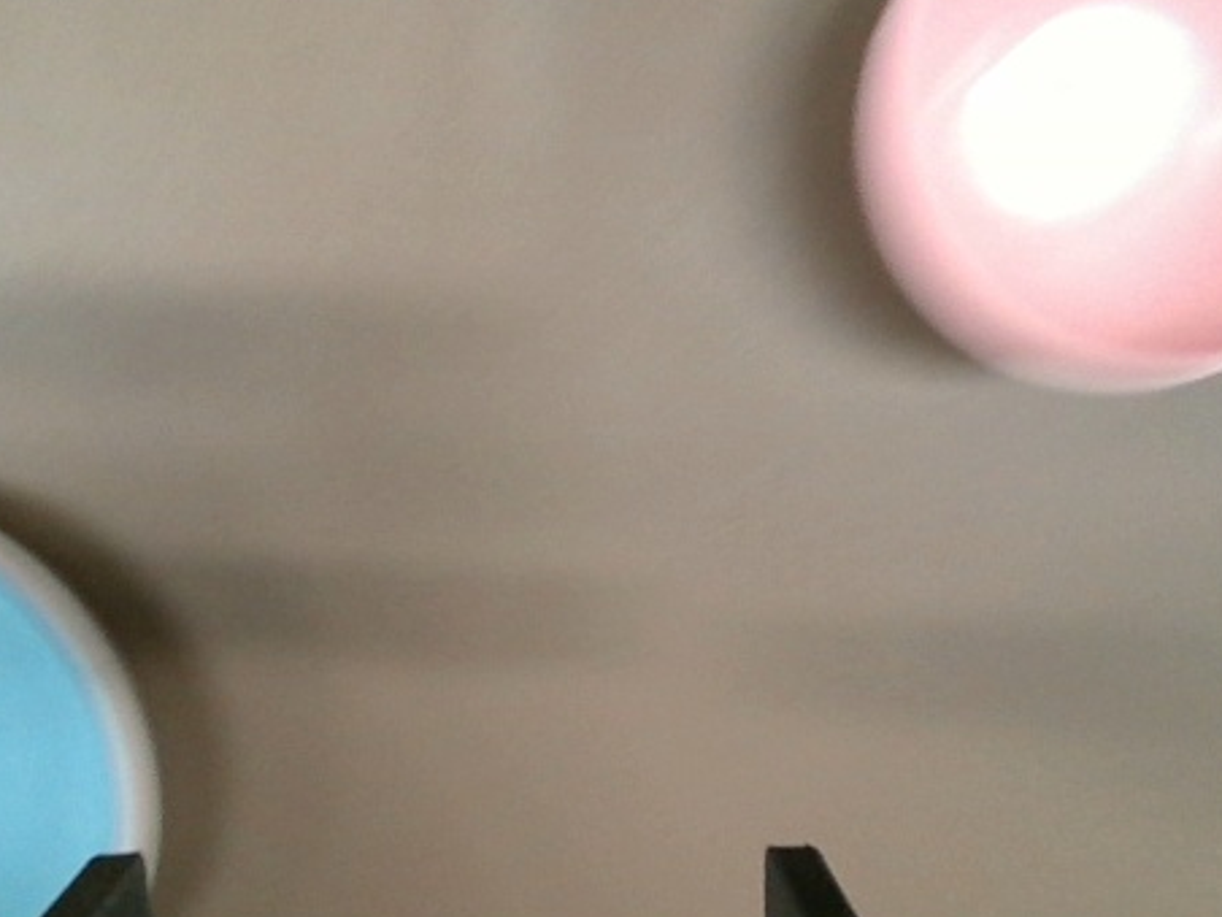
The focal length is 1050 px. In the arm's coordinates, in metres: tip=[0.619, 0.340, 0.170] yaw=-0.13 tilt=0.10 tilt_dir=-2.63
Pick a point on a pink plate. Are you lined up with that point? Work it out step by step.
Pink plate: at (1123, 120)
Going straight down, the gripper lands at: (536, 577)
Gap right in the image: about 0.163 m
Gap up in the image: about 0.133 m
Image right, in the arm's axes = (cos(yaw), sin(yaw)) = (cos(-0.13), sin(-0.13)) = (0.992, -0.130)
Image up, in the arm's axes = (-sin(yaw), cos(yaw)) = (0.130, 0.992)
Move = gap right * image right + gap up * image up = 0.163 * (0.992, -0.130) + 0.133 * (0.130, 0.992) = (0.179, 0.111) m
Goal = tip + move = (0.619, 0.340) + (0.179, 0.111) = (0.798, 0.451) m
Distance to move = sqrt(0.179^2 + 0.111^2) = 0.211 m
Lined up (within 0.02 m)? 0.211 >= 0.02, so no
